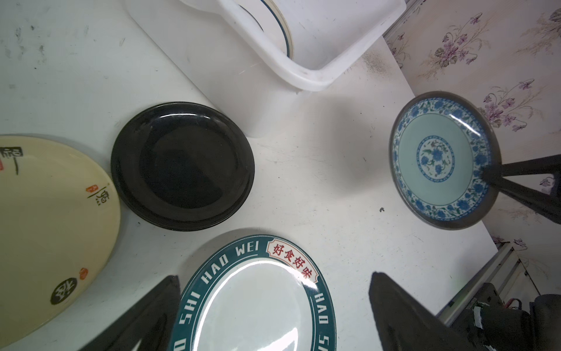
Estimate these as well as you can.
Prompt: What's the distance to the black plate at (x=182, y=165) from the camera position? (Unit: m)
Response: 0.235

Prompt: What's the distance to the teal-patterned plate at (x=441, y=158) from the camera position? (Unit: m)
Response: 0.244

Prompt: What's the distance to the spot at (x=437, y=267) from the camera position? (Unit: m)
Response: 0.375

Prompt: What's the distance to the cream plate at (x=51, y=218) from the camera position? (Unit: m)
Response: 0.174

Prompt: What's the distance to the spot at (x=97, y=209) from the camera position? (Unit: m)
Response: 0.187

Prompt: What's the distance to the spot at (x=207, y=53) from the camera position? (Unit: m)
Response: 0.224

